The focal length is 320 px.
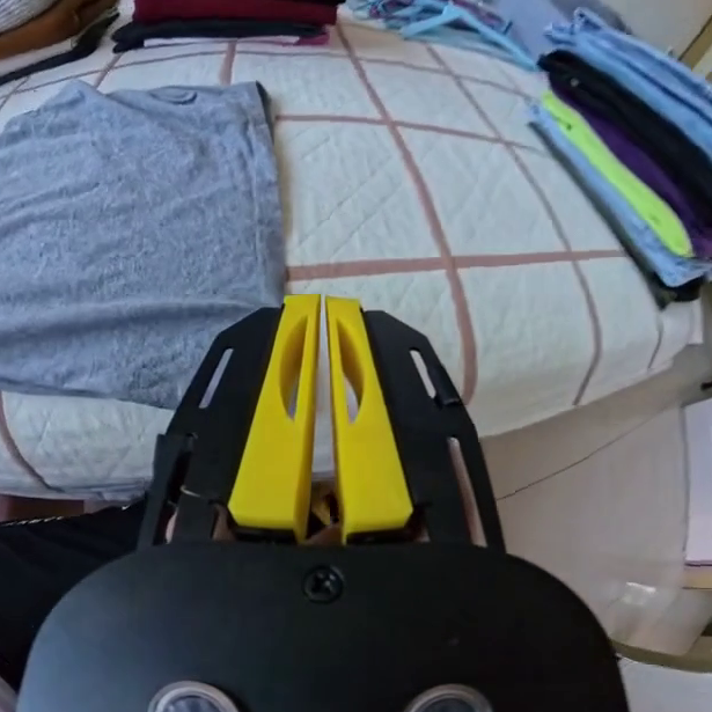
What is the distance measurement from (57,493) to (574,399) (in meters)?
0.59

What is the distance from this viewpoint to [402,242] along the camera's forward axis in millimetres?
291

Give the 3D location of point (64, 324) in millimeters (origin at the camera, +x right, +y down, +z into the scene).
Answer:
(-225, -23, 188)

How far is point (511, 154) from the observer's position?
0.40m

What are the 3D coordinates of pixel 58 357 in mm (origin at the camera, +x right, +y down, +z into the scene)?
(-228, 3, 186)

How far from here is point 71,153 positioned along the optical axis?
21.4 centimetres

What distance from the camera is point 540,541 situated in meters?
0.92

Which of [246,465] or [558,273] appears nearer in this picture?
[246,465]

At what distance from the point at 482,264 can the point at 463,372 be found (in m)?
0.11

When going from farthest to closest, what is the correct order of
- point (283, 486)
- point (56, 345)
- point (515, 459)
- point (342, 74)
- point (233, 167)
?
point (515, 459) > point (342, 74) > point (233, 167) > point (56, 345) > point (283, 486)

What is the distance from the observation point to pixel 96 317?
0.20m

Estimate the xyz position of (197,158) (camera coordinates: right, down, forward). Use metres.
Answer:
(-0.148, -0.188, 0.251)

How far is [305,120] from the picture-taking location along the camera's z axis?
314mm

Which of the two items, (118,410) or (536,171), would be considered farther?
(536,171)

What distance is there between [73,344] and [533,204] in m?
0.52

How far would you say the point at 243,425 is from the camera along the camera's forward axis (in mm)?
75

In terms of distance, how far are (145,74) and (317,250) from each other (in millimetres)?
403

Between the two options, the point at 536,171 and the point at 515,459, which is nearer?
the point at 536,171

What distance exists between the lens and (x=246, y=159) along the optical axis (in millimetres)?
263

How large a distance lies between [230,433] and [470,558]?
58 millimetres

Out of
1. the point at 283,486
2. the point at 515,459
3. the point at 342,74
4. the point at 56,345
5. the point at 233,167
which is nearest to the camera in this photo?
the point at 283,486

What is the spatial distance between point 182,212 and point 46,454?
23.8 centimetres

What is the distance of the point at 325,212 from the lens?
0.920 ft
